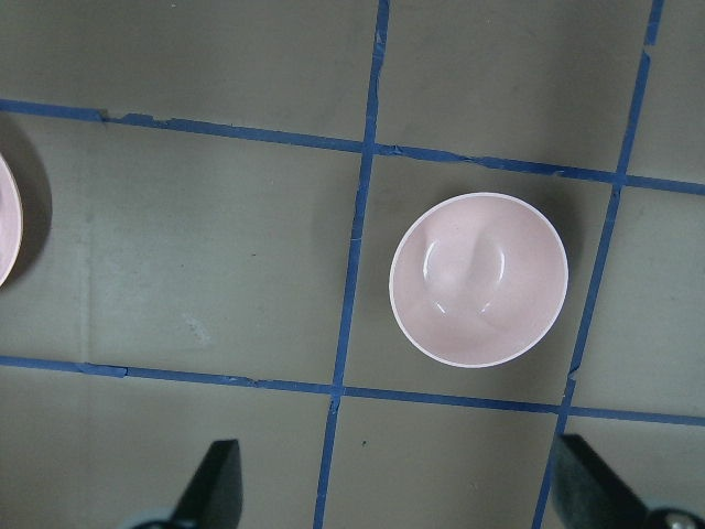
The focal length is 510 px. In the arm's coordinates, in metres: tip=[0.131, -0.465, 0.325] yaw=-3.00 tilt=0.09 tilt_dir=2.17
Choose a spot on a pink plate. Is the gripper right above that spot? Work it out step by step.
Pink plate: pixel (478, 276)
Where the gripper would land: (355, 267)
Error right in the image ≈ 0.118 m
Error up in the image ≈ -0.011 m
Image right, in the arm's axes = (cos(yaw), sin(yaw)) = (cos(-3.00), sin(-3.00)) = (-0.990, -0.141)
Image up, in the arm's axes = (-sin(yaw), cos(yaw)) = (0.141, -0.990)
Move = error right × image right + error up × image up = 0.118 × (-0.990, -0.141) + (-0.011) × (0.141, -0.990) = (-0.118, -0.006) m
Target = tip + move = (0.131, -0.465) + (-0.118, -0.006) = (0.013, -0.471) m
Length of the move = √((-0.118)² + (-0.006)²) = 0.118 m
Lined up (within 0.02 m)? 0.118 ≥ 0.02, so no
